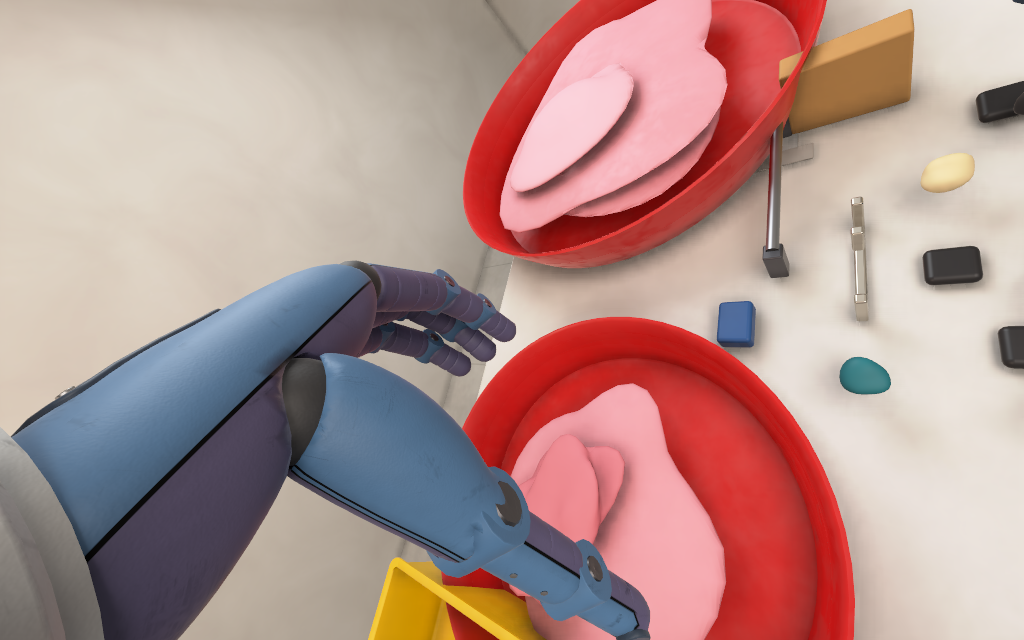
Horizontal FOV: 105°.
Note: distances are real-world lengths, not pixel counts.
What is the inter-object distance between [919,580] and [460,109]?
8.263ft

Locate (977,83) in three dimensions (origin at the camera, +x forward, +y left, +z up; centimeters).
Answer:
(52.2, -61.3, 31.1)

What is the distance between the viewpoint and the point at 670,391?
2.026 feet

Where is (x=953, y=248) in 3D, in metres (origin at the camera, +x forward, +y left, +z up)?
(0.464, -0.516, 0.084)

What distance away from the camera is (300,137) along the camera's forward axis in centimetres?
164.7

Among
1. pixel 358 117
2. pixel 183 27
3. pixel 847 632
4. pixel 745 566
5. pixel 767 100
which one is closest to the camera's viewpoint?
pixel 847 632

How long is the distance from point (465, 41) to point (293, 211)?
154.4 centimetres

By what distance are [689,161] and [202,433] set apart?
78.0 centimetres

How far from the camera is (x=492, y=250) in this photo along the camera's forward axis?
2.392 m

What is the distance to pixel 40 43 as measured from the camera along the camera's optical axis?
1134mm

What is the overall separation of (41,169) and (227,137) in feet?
1.652

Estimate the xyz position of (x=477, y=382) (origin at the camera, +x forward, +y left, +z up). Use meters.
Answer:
(2.037, 0.177, -0.321)

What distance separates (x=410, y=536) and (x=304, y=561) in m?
1.950

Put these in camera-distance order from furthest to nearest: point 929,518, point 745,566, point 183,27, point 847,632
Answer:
point 183,27
point 745,566
point 929,518
point 847,632

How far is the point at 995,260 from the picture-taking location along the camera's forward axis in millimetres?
449

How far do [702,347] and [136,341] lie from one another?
162.0 centimetres

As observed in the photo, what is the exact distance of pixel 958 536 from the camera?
1.285 ft

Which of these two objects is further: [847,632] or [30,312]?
[30,312]

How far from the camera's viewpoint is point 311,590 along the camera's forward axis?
161.7 cm

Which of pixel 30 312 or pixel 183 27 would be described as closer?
pixel 30 312

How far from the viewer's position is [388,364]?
1.908 meters

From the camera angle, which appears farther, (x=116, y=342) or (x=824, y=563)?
(x=116, y=342)

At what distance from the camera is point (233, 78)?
1.479m
